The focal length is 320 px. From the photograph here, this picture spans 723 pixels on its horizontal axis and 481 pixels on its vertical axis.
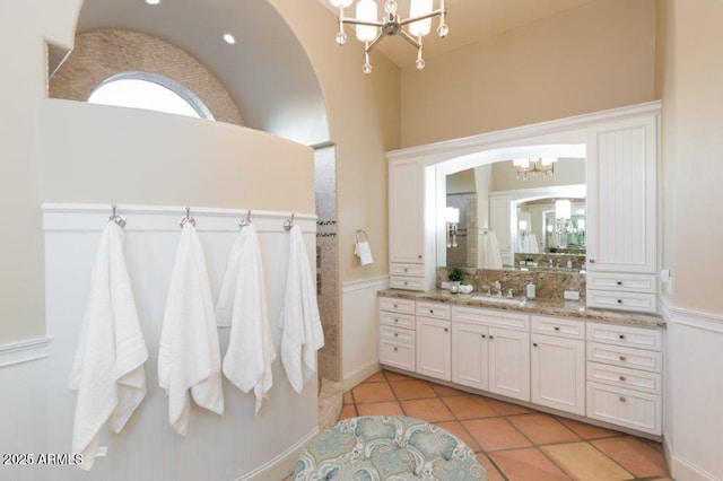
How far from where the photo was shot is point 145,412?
158 centimetres

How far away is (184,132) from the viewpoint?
1.68 meters

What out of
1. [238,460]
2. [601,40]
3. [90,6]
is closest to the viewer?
[238,460]

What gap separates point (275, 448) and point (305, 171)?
1.86 metres

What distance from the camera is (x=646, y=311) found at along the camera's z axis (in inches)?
99.6

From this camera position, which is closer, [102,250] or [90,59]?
[102,250]

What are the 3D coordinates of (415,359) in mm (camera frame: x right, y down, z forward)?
(588, 1306, 3525)

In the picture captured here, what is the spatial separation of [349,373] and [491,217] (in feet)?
8.03

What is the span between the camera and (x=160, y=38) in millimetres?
2998

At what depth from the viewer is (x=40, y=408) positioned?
1.38 m

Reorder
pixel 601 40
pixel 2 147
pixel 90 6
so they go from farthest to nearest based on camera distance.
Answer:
pixel 601 40 > pixel 90 6 > pixel 2 147

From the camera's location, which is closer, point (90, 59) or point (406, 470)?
point (406, 470)

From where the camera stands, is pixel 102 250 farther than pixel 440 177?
No

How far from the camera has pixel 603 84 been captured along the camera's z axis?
119 inches

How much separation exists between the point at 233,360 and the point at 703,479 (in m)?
2.74

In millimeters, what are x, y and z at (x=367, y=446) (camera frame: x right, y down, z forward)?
(30, 982, 1531)

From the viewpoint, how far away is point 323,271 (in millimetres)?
3326

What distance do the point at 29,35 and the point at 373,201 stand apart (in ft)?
9.41

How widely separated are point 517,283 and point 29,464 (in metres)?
3.80

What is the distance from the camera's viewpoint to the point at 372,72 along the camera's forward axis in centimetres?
377

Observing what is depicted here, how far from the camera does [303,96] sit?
10.4 feet

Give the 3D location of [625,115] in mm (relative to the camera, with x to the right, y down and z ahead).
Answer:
(2126, -1006, 2592)

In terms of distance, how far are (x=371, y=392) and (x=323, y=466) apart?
1968mm
